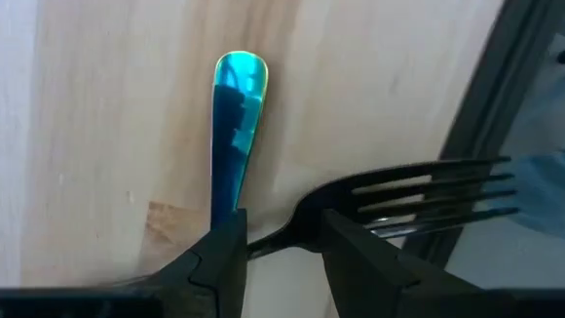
- With a left-right mirroring error, which side of the gripper would the dark fork at 451,191 show up on in the camera image, left or right?
- left
- If the photo were rotated 180 degrees, would the dark fork at 451,191 be to the right or left of the blue-handled utensil at 241,72?
- left
- With scissors working down from the picture's top, which of the dark fork at 451,191 or the blue-handled utensil at 241,72 do they reach first?
- the blue-handled utensil
